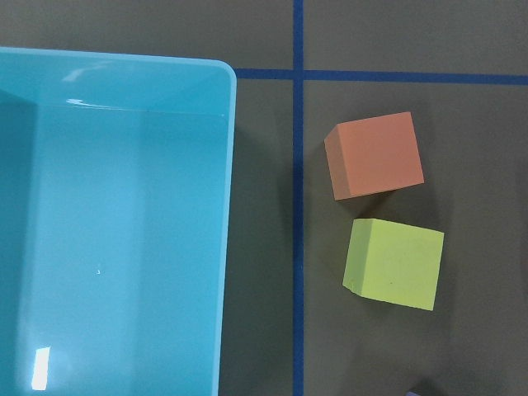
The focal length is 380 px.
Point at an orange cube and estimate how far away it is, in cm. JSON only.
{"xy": [373, 156], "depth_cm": 31.4}
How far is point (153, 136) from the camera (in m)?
0.361
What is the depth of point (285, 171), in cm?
36.7
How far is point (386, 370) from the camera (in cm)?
36.2
